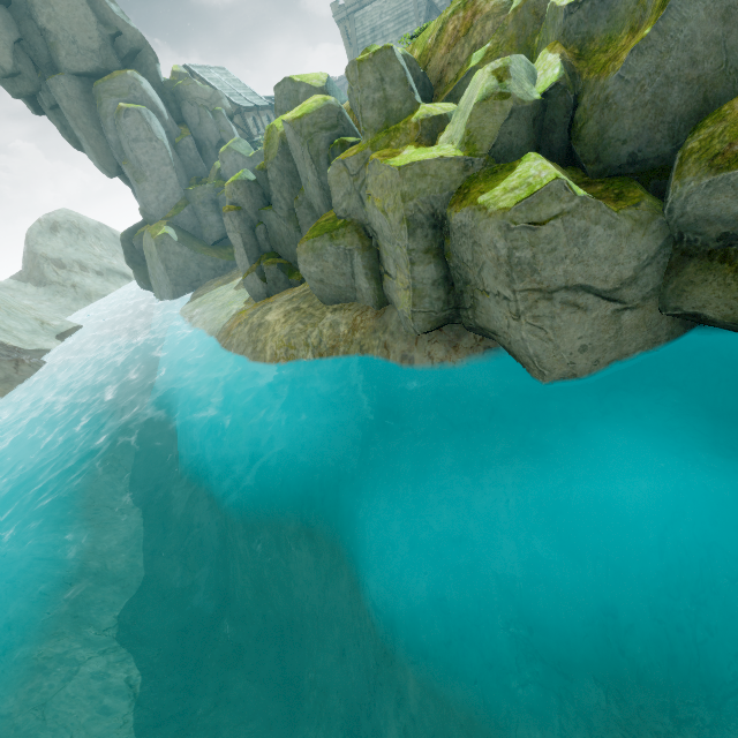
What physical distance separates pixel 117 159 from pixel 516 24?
3529 centimetres

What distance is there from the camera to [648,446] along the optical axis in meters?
7.30

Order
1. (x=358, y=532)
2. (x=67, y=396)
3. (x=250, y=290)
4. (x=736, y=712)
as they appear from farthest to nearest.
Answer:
(x=67, y=396), (x=250, y=290), (x=358, y=532), (x=736, y=712)

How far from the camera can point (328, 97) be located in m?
13.5

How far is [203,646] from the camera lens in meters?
14.8

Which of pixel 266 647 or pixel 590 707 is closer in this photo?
pixel 590 707

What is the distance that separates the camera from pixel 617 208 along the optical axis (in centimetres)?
691

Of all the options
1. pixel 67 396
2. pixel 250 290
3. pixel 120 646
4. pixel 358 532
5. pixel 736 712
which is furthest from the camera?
pixel 67 396

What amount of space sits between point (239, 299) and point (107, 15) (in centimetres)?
2840

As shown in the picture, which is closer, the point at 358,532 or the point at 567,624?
the point at 567,624

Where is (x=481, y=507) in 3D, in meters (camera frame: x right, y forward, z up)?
(2.48, 8.13, -3.06)

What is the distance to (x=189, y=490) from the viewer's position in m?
17.5

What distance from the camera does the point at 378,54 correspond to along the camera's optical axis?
9953mm

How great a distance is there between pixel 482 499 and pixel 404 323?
5.17 m

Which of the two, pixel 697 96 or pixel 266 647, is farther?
pixel 266 647

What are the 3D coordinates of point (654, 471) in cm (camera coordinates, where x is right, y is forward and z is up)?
(528, 682, -189)

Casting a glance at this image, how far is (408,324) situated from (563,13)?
7828 mm

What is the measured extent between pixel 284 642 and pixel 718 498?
14.9 meters

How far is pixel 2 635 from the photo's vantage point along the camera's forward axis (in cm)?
1247

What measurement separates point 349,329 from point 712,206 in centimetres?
939

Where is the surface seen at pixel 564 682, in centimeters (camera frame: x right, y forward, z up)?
(380, 718, -609)

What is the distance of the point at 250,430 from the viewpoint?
14477 mm

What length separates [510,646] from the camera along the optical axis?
24.5ft
